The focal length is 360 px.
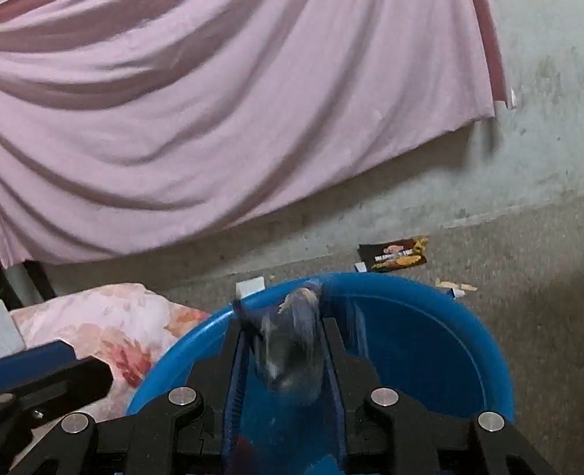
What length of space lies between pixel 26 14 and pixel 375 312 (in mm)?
1252

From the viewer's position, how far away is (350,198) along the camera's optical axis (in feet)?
3.577

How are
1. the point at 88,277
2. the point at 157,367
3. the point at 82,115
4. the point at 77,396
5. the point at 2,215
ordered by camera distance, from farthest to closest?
the point at 88,277 > the point at 2,215 > the point at 82,115 > the point at 157,367 > the point at 77,396

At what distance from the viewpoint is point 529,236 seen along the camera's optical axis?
0.979 m

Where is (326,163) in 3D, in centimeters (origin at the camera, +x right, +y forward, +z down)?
(9.4, 95.5, -20.1)

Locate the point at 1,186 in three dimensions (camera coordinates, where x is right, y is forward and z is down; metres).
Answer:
(-1.002, 0.918, -0.180)

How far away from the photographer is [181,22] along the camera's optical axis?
0.799 metres

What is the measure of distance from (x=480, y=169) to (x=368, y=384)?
45.35 inches

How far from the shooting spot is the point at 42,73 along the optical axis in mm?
814

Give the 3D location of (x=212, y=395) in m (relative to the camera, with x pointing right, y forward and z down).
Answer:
(-0.019, 0.079, 0.038)

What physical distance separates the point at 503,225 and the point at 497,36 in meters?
0.622

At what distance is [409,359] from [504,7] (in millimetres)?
1109

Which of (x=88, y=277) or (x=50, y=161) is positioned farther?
(x=88, y=277)

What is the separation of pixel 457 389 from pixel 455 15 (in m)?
0.937

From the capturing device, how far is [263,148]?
937 millimetres

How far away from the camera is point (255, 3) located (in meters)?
0.788

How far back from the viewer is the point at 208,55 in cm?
85.3

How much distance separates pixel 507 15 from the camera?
2.591ft

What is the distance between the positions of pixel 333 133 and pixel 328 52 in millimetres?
221

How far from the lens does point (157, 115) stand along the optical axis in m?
0.916

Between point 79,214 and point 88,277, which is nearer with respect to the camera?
point 79,214

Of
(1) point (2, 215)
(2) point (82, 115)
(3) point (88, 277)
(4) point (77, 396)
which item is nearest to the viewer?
(4) point (77, 396)

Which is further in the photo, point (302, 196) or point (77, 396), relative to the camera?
point (302, 196)
